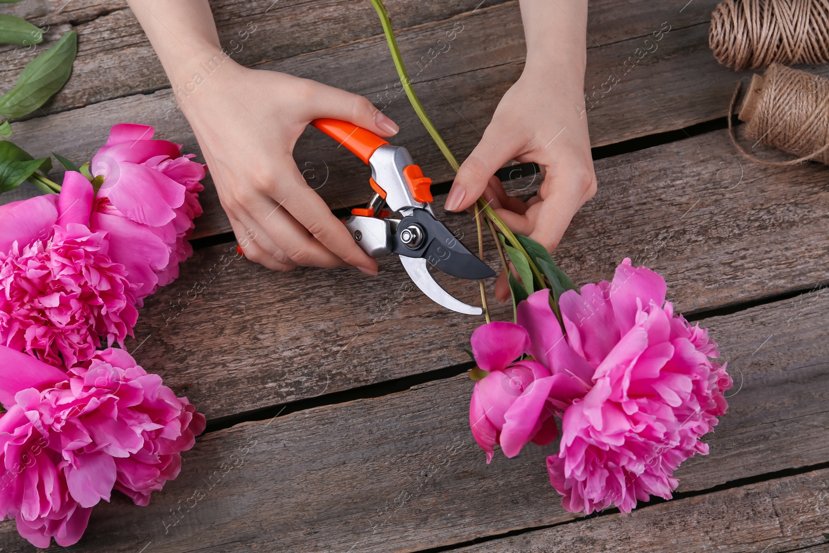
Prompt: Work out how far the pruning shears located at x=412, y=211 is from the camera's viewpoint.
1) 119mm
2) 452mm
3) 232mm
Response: 2

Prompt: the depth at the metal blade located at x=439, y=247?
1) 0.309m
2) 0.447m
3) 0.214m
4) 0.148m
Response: 2

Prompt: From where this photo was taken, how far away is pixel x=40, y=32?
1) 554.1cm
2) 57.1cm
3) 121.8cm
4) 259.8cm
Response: 2

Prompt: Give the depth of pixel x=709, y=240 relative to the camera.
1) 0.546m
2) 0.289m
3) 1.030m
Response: 1

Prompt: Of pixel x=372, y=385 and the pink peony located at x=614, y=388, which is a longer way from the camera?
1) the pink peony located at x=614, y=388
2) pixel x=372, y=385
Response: 2

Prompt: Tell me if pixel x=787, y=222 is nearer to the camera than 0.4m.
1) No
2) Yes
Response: 1

